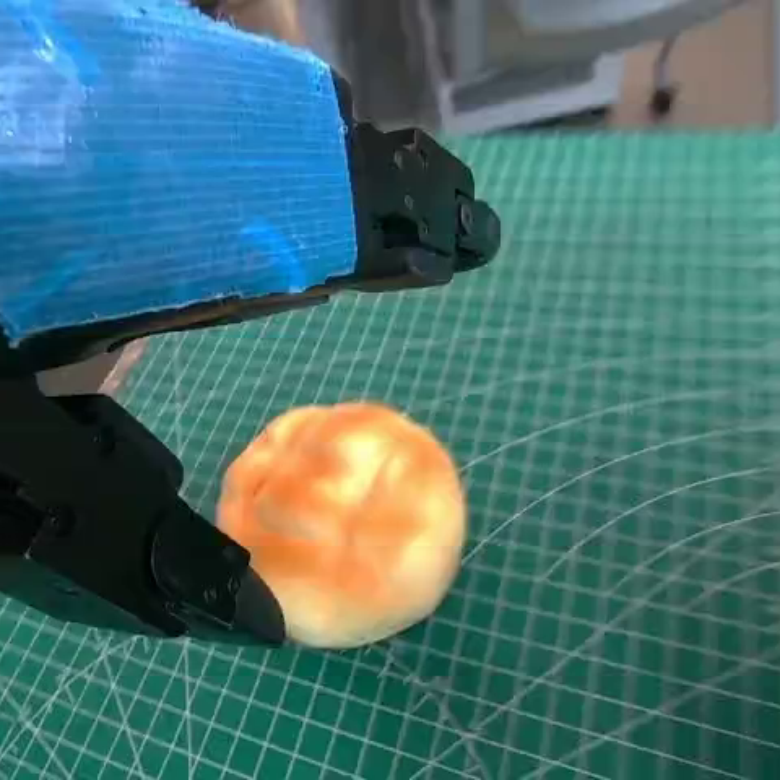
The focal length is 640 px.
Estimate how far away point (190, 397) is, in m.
0.276
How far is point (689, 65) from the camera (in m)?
1.239
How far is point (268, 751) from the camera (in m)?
0.186
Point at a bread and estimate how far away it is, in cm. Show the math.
Pixel: (345, 504)
Endpoints: (285, 415), (417, 619)
Size in pixels = √((417 − 285)² + (619 − 415)²) = 243 px
True size ≈ 7.2 cm
Distance = focal length × true size / size in pixels = 640 × 7.2 / 243 = 19.0 cm
